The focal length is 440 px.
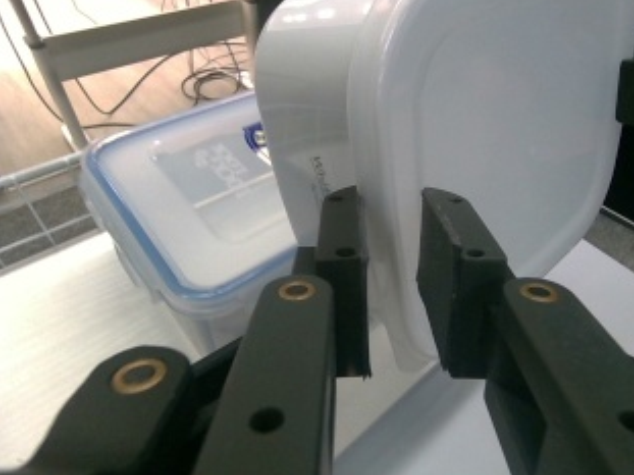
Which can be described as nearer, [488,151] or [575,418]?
[575,418]

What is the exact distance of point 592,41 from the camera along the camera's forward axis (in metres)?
0.149

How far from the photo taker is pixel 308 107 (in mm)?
135

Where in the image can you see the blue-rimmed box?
(184, 210)

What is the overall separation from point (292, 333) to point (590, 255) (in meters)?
0.578

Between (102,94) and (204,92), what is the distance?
0.410 metres

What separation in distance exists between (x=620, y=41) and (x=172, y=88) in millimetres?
2094

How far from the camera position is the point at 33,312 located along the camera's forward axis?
0.473 meters

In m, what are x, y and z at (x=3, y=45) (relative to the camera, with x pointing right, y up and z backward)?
(-1.420, 0.874, -2.162)

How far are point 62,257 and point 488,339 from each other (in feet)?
1.779

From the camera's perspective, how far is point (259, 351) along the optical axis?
6.3cm

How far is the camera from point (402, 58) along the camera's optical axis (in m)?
0.104

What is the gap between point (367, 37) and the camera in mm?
103

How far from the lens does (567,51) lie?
0.147 metres

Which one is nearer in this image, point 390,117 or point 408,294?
point 390,117

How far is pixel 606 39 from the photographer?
151mm

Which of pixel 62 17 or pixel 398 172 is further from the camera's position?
pixel 62 17

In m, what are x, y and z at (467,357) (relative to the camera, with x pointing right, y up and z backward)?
(0.030, -0.024, -0.086)
